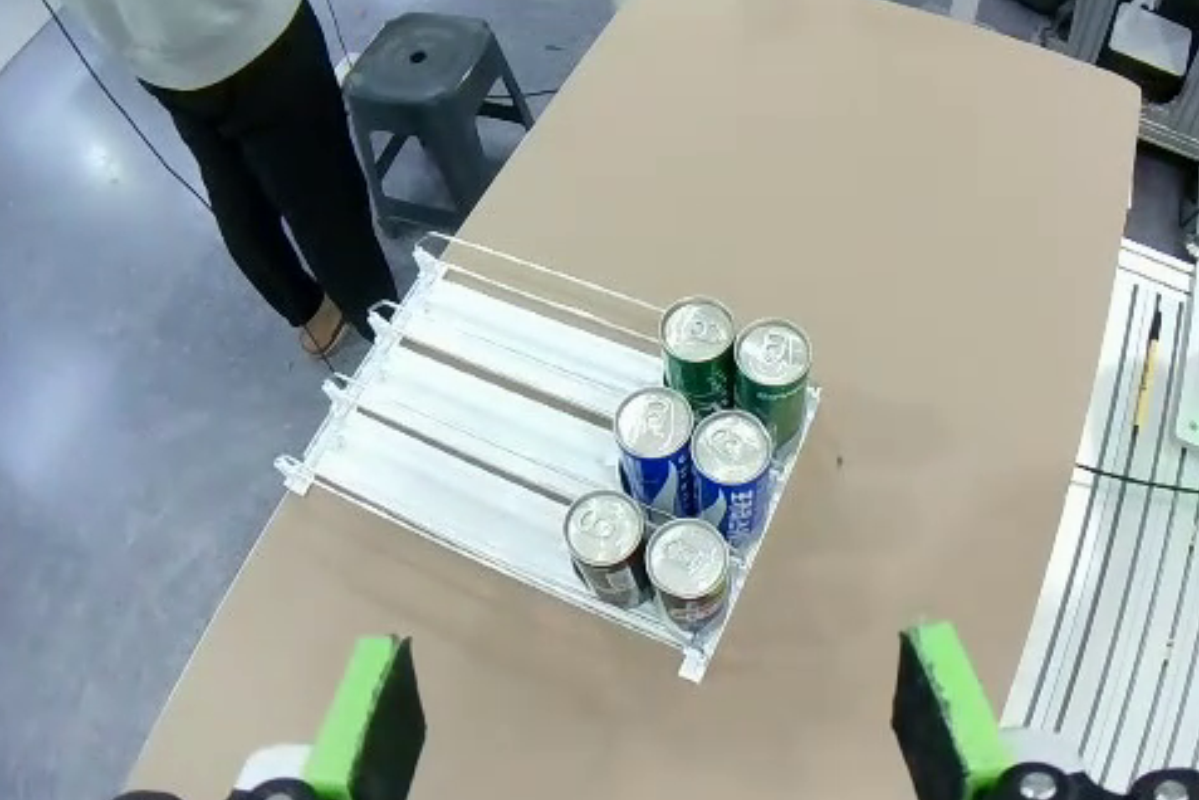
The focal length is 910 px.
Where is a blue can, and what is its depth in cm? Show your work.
Location: (652, 426)
Endpoints: (622, 456), (690, 454)
Apparent size = √((690 − 622)² + (456 − 454)²) = 68 px
Actual size ≈ 4.3 cm
Distance from the camera = focal length × actual size / apparent size = 910 × 4.3 / 68 = 57.5 cm
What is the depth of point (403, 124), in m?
1.69
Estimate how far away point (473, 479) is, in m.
0.71
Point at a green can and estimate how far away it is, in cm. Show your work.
Location: (770, 350)
Endpoints: (735, 389), (805, 389)
Apparent size = 805 − 735 = 70 px
Actual size ≈ 4.7 cm
Distance from the camera = focal length × actual size / apparent size = 910 × 4.7 / 70 = 61.1 cm
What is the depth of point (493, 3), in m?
2.35
